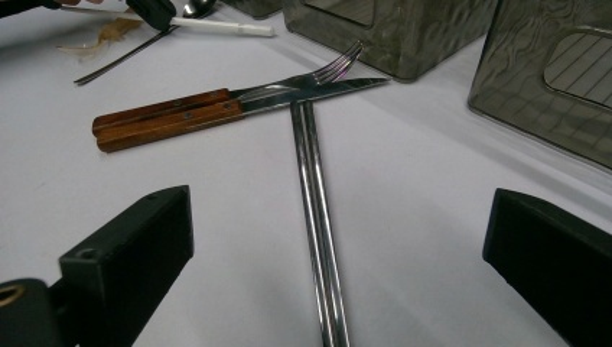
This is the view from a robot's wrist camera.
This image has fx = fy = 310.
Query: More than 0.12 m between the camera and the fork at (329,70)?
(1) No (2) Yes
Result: (2)
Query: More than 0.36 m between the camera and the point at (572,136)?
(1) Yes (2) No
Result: (2)
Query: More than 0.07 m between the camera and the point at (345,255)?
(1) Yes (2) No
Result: (1)
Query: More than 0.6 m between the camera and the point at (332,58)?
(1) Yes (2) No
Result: (2)
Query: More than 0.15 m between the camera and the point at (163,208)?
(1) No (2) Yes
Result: (1)
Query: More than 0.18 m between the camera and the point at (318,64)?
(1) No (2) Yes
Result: (2)
